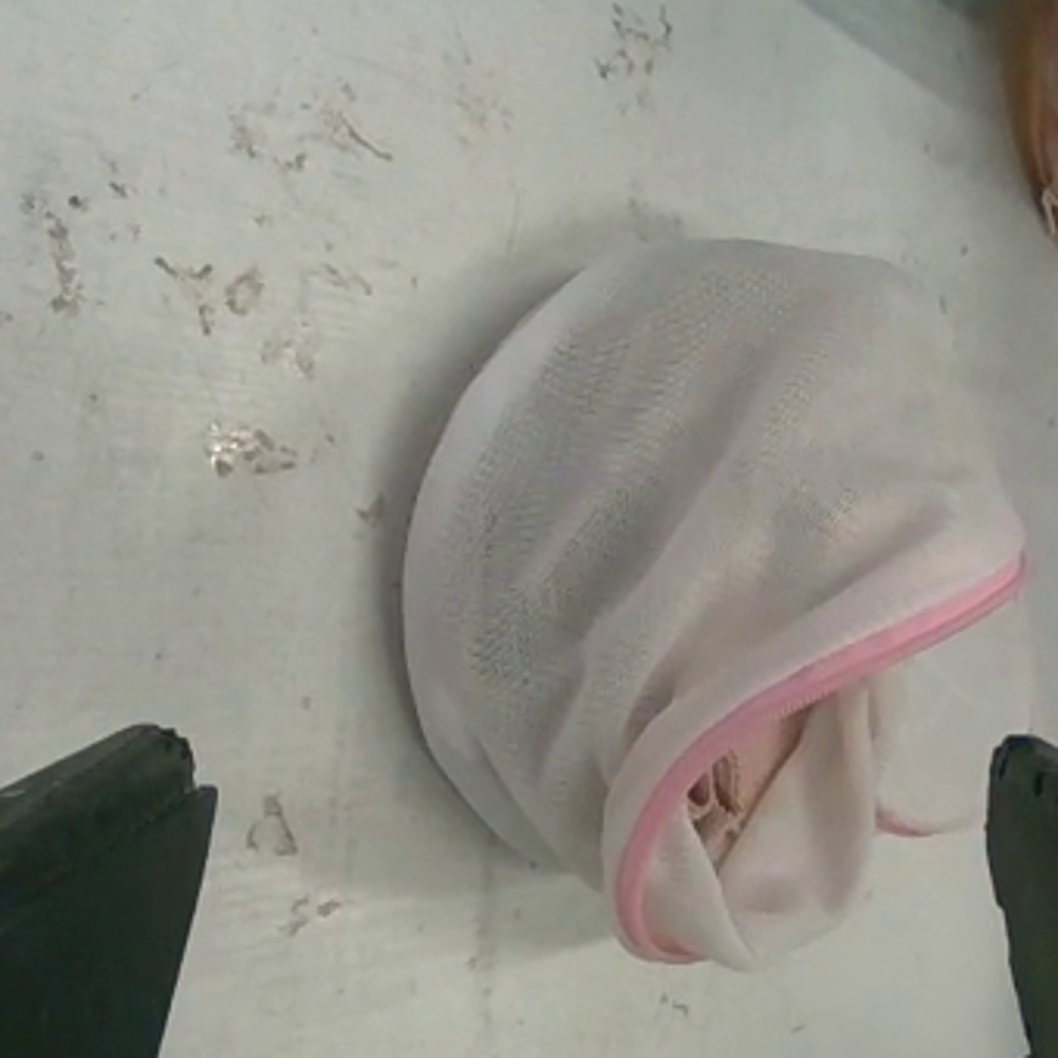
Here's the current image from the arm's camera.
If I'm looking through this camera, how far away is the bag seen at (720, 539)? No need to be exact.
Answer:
The camera is 25 cm from the bag seen at (720, 539).
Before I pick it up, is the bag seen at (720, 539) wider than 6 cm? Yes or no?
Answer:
yes
